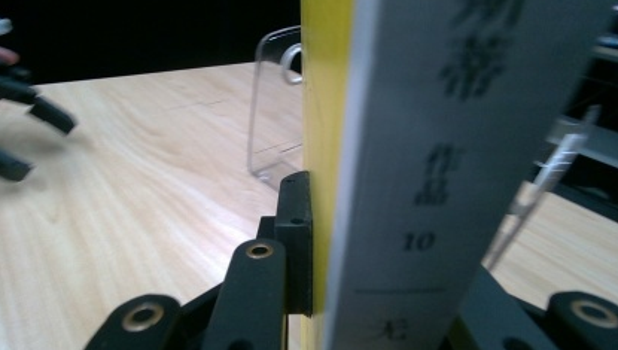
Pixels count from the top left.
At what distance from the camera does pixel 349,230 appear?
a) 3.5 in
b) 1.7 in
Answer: b
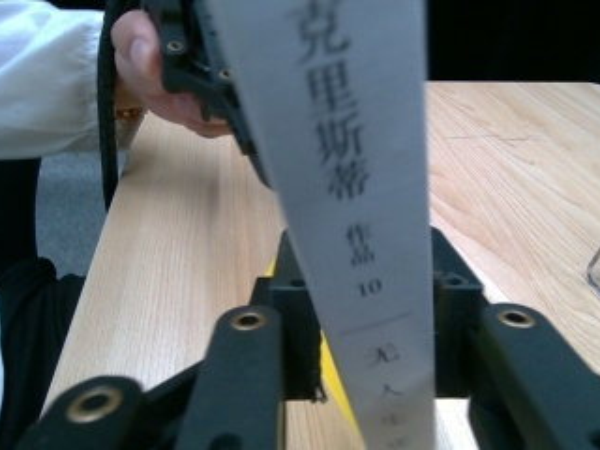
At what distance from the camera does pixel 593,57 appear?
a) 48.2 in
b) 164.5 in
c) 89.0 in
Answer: a
